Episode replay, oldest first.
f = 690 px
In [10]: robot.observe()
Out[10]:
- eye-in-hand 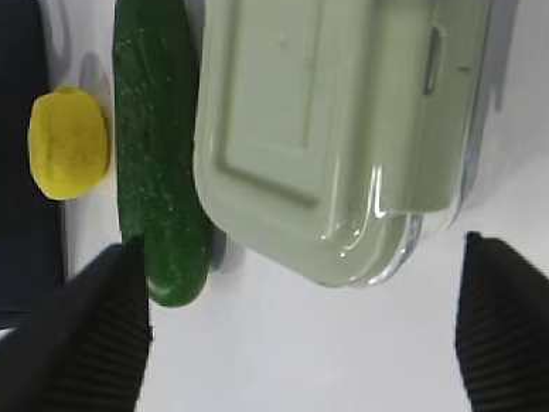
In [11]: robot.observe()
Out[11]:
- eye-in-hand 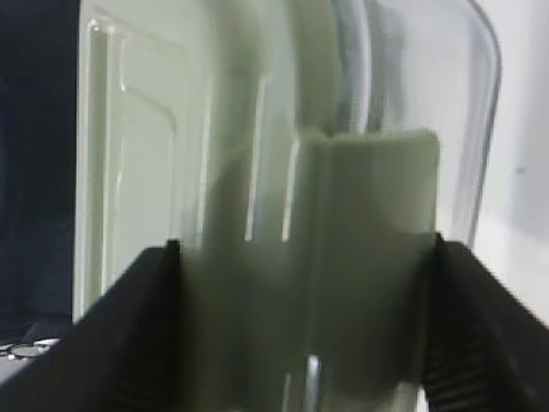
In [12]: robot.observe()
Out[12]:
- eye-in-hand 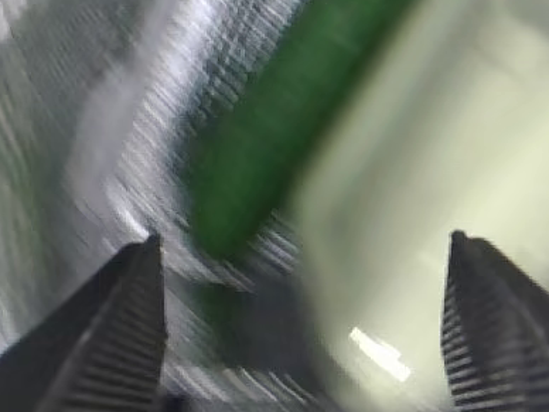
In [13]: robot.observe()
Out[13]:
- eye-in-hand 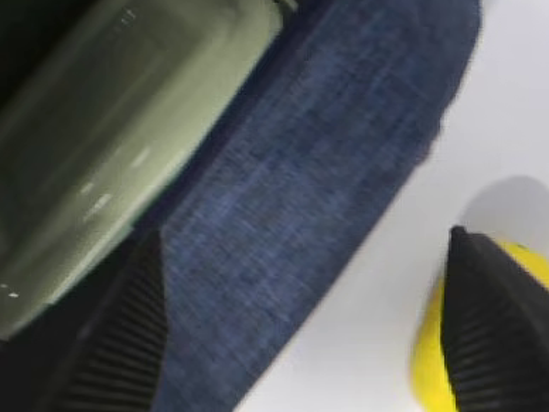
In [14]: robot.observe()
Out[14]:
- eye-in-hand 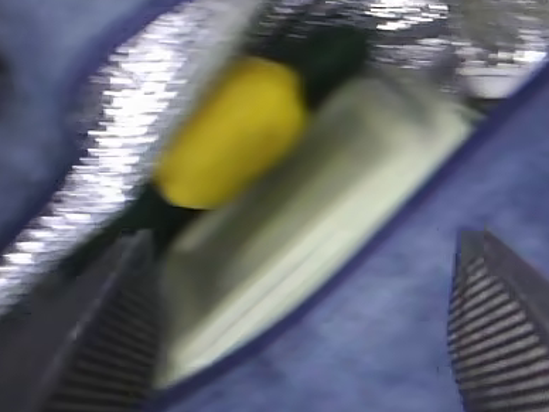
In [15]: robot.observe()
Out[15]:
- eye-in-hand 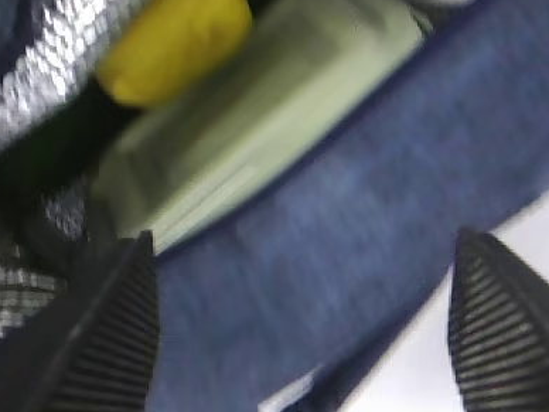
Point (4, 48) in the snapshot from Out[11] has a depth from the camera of 360 millimeters.
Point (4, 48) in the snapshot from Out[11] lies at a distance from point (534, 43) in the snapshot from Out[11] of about 271 millimeters.
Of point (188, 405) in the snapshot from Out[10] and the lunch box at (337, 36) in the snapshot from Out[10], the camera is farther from point (188, 405) in the snapshot from Out[10].
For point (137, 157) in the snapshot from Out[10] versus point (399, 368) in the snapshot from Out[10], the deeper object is point (137, 157) in the snapshot from Out[10].
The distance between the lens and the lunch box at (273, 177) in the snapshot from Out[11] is 94 millimeters.
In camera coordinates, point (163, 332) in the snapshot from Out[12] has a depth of 120 millimeters.
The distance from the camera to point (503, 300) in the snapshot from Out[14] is 95 millimeters.
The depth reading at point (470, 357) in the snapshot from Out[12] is 106 millimeters.
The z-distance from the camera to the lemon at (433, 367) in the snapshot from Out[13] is 259 millimeters.
